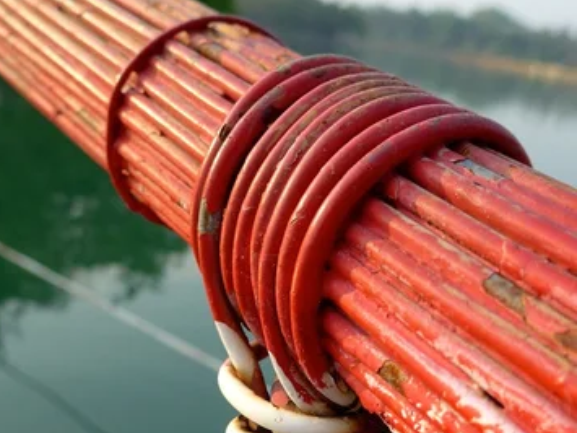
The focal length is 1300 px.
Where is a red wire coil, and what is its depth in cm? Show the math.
Position in the image: (306, 196)
Opposite edges: (231, 326), (377, 72)
Apparent size = √((377 - 231)² + (326 - 72)²) = 293 px
True size ≈ 9.4 cm
Distance from the camera = focal length × true size / apparent size = 1300 × 9.4 / 293 = 41.7 cm
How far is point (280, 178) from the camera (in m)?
0.414
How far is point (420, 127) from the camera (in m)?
0.402
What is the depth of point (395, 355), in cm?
38.3
